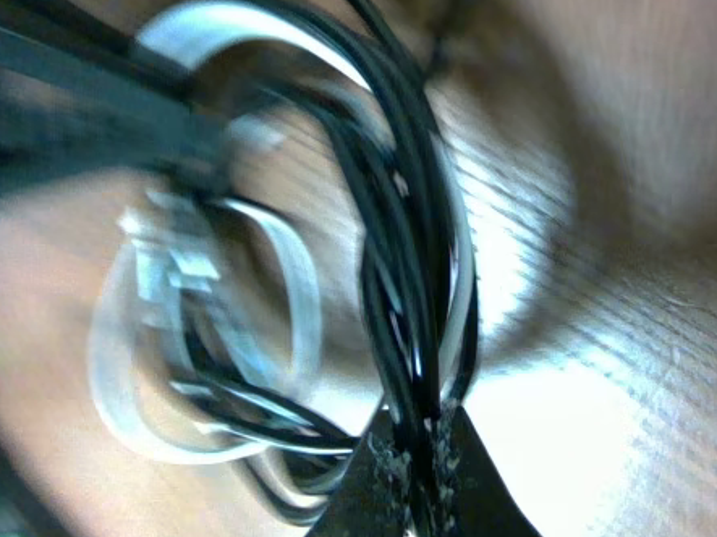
Question: Find the depth of the spot at [712, 135]. Measure in centimeters. Answer in a sentence.
Answer: The camera is separated from the spot at [712, 135] by 8.9 cm.

Question: More than 30 cm between the camera and the spot at [99, 96]? Return a boolean.
Answer: False

Question: From this vantage point, how far off is the spot at [568, 13], in centimeters? Answer in a sentence.
Answer: By my estimate, the spot at [568, 13] is 9.8 cm from the camera.

Question: Is the spot at [411, 445] less than 5 cm from the camera? Return a boolean.
Answer: False

Question: Please tell me the depth of the spot at [572, 175] as seen from the camera. Measure in centimeters. Answer in a sentence.
Answer: From where the picture was taken, the spot at [572, 175] is about 10.5 cm away.

